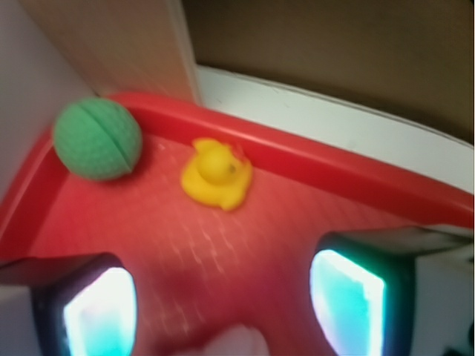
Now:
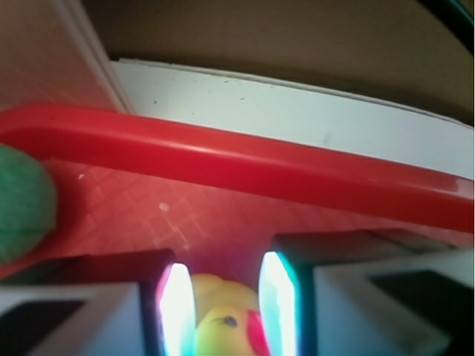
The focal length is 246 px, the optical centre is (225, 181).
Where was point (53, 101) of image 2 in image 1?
[152, 92]
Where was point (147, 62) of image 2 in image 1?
[216, 70]
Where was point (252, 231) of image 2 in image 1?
[279, 203]
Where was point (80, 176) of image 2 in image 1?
[162, 148]
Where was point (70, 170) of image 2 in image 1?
[156, 142]
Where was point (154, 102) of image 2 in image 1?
[219, 101]
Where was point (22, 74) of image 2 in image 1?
[137, 71]
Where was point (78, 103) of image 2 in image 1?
[169, 95]
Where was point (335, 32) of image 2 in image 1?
[365, 60]
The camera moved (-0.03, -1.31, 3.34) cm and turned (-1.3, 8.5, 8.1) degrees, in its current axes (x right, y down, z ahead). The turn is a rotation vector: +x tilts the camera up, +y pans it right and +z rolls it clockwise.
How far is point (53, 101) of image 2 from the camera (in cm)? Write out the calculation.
Match in image 1: (152, 92)
Lens distortion: too large to triangulate
Depth ≈ 8.4 cm
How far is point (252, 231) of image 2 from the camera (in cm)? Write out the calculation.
Match in image 1: (279, 203)
Lens distortion: small
With the camera's turn undone = (279, 203) rotated by (1.3, -8.5, -8.1) degrees = (244, 192)
Disparity in y = 192 − 231 = -39 px
Pixels from centre = 192 − 181 = 11 px
Depth = (focal length × move down − pixels from centre × move ahead) / disparity = (246 × (-1.31) − 11 × 3.34) / (-39) = (-322.26 − 36.74) / (-39) = -359 / (-39) = 9.2 cm
